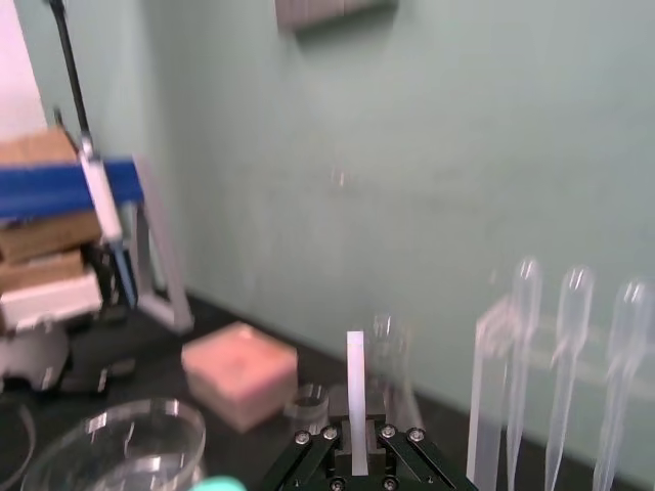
nearer of the spot at pixel (x=87, y=150) and the spot at pixel (x=483, y=409):
the spot at pixel (x=483, y=409)
nearer of the spot at pixel (x=50, y=469) and the spot at pixel (x=601, y=116):
the spot at pixel (x=50, y=469)
nearer of the spot at pixel (x=598, y=231) and the spot at pixel (x=456, y=378):
the spot at pixel (x=598, y=231)
the spot at pixel (x=296, y=30) observed depth:
0.804 m
spatial distance the spot at pixel (x=456, y=378) to the spot at pixel (x=601, y=116):
0.486 m
line length the spot at pixel (x=598, y=231) to the spot at pixel (x=87, y=150):
0.694 m
